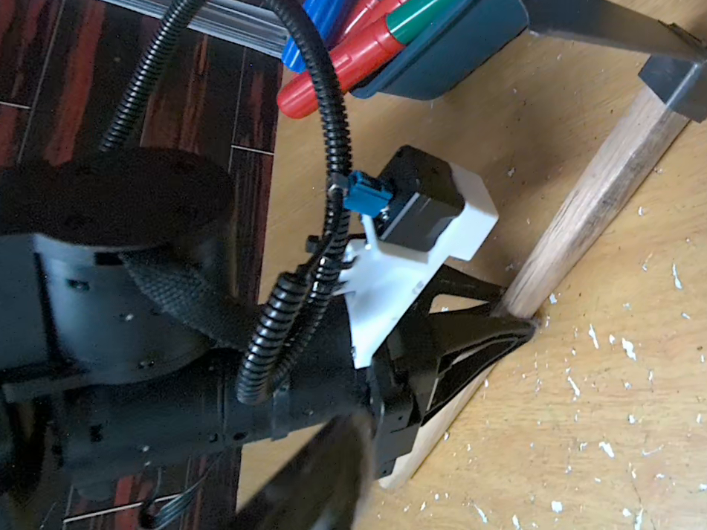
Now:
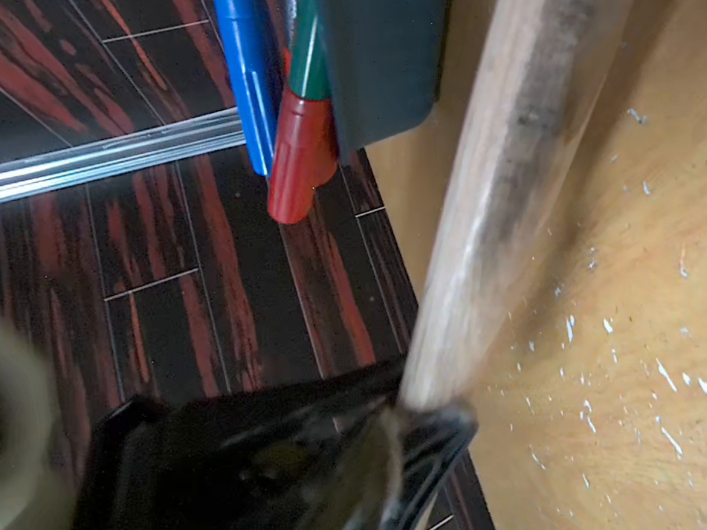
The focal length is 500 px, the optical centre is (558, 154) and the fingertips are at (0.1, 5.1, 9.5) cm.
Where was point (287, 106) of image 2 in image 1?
[368, 30]
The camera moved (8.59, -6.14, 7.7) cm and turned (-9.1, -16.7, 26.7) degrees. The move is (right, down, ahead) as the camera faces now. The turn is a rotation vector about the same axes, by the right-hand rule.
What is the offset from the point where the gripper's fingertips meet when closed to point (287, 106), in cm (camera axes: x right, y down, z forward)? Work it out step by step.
Same point in image 1: (368, 30)
Lens distortion: small
Without the rotation = (368, 30) rotated by (9.1, 16.7, -26.7) degrees = (463, 22)
Shift in x = 463 − 287 = 176 px
Pixels from centre = 463 − 558 = -95 px
Depth = (focal length × move right − pixels from centre × move ahead) / shift = (500 × 8.59 − (-95) × 7.7) / 176 = (4295 − (-731.5)) / 176 = 5026.5 / 176 = 28.6 cm
Right of the camera ≈ -15.6 cm
Down from the camera ≈ -2.5 cm
Offset = (right, down, depth) − fingertips = (-15.6, -2.5, 28.6) − (0.1, 5.1, 9.5) = (-15.7, -7.6, 19.1) cm
Is that point where the fingertips would close? no
